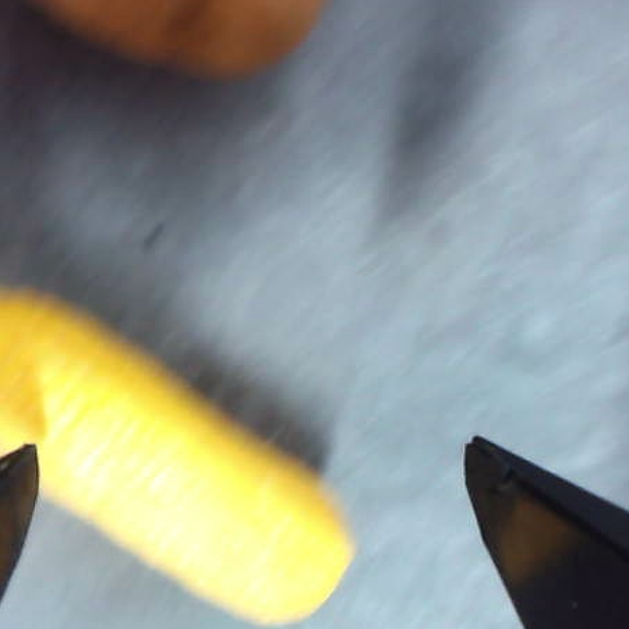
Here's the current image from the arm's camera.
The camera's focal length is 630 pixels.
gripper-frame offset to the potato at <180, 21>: left: 15 mm, then up: 85 mm, then forward: 24 mm
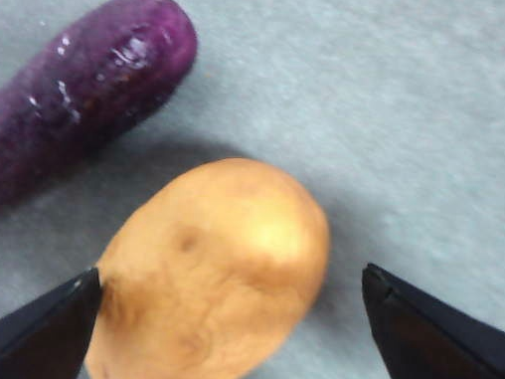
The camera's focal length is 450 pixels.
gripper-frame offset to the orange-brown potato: left: 5 mm, then up: 3 mm, then back: 3 mm
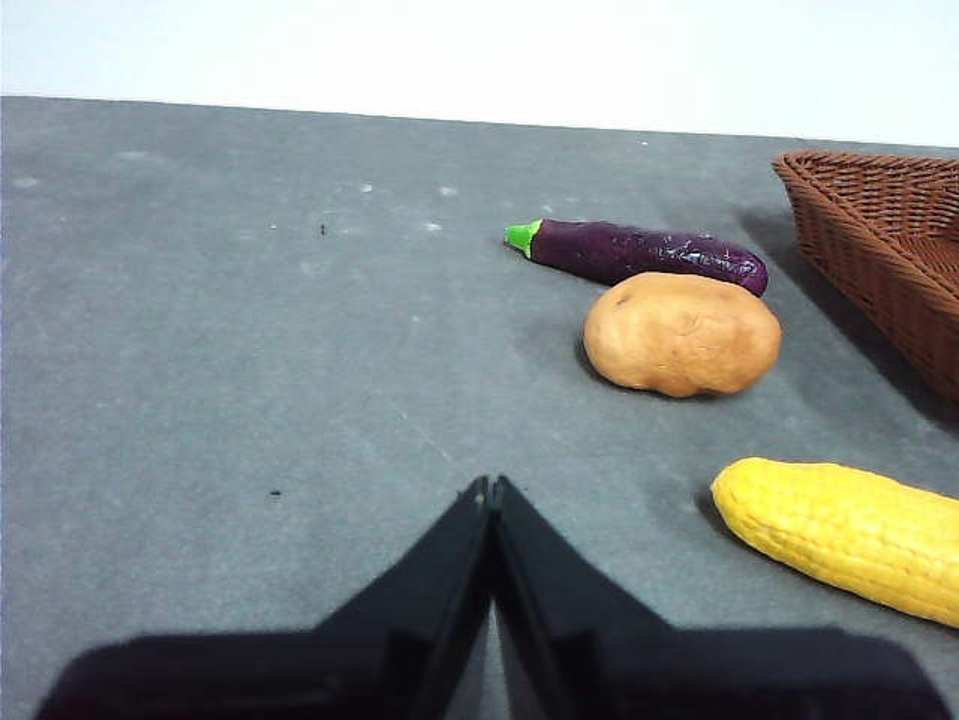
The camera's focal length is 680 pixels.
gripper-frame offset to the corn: right: 123 mm, then down: 67 mm, then forward: 86 mm
